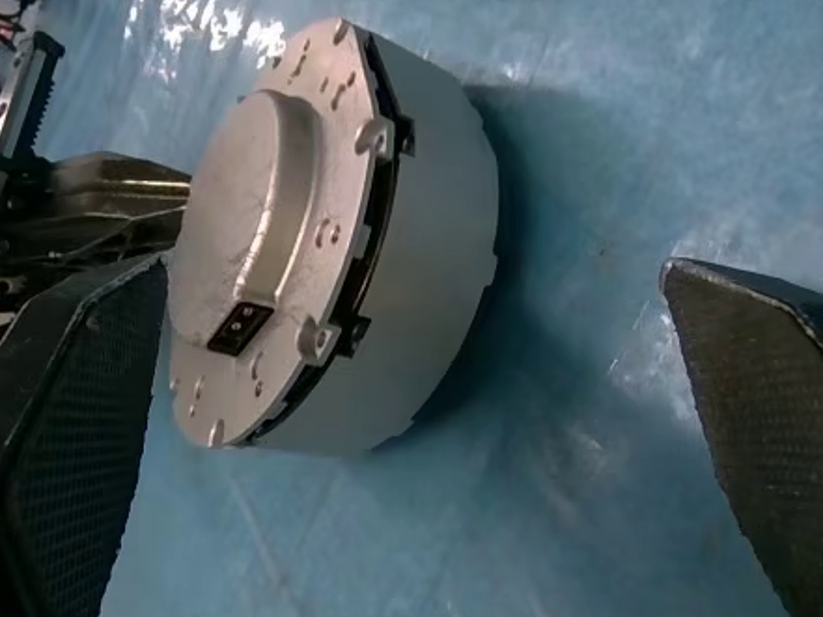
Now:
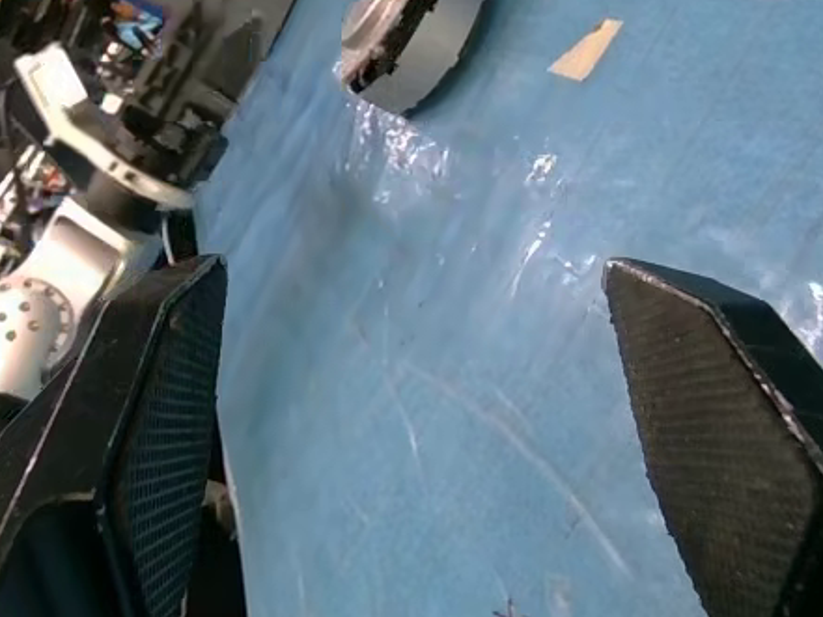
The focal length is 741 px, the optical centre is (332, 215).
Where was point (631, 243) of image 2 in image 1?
hidden
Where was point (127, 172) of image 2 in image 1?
moved
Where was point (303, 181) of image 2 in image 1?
[83, 97]
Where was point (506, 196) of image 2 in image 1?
[213, 83]
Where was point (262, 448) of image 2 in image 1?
hidden
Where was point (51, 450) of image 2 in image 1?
on the gripper
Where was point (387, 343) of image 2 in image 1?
hidden
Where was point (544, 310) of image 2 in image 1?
hidden
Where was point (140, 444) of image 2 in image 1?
on the gripper
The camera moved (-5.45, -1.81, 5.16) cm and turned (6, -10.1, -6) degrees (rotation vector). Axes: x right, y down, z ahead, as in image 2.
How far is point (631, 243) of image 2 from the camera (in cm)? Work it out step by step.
Match in image 1: hidden, so can't triangulate
Depth: about 20.6 cm
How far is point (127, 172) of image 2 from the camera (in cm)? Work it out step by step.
Match in image 1: it moved, so can't triangulate
Depth: about 38.5 cm
